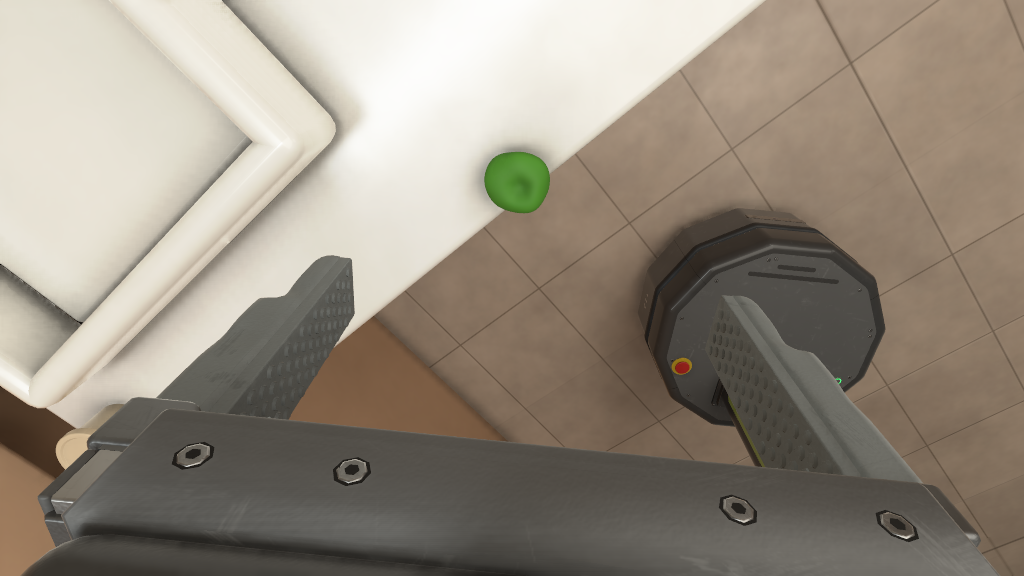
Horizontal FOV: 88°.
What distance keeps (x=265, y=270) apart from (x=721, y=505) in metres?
0.51

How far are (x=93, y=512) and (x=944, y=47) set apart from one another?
159.8 cm

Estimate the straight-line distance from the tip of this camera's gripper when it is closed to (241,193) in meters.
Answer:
0.30

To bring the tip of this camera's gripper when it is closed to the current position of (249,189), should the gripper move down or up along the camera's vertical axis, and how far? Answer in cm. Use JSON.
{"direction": "up", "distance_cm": 7.5}

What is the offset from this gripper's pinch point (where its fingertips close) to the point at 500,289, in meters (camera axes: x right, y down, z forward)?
(-0.039, -0.001, 1.319)

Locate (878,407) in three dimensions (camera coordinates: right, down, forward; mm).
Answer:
(1115, 364, 1609)

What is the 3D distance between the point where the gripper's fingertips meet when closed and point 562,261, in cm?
128.2

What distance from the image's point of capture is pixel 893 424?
1.64 meters

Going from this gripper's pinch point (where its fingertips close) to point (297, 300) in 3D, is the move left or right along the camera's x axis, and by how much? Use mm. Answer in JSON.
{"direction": "left", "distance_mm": 60}

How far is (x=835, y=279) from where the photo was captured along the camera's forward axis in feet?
3.76

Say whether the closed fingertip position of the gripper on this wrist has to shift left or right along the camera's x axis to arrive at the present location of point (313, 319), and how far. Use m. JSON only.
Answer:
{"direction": "left", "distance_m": 0.056}

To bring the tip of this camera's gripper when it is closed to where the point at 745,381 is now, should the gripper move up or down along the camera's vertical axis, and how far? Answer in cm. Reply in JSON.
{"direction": "down", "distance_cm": 1.9}

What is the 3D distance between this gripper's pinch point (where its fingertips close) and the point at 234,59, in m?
0.31

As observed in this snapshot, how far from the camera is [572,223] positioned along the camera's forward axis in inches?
54.63

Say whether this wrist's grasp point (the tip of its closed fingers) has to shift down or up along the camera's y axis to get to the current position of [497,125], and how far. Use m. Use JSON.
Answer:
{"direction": "up", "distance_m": 0.139}

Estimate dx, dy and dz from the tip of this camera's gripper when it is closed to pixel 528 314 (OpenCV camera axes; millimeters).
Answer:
(41, 71, 1351)

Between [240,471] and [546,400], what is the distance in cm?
162.1

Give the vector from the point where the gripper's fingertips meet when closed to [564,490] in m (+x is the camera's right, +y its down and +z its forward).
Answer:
(0.000, 0.021, -0.095)

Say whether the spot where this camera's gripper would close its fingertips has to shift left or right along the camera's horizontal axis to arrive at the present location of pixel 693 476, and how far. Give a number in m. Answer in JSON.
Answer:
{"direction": "right", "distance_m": 0.019}

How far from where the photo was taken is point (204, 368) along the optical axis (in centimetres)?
10.5
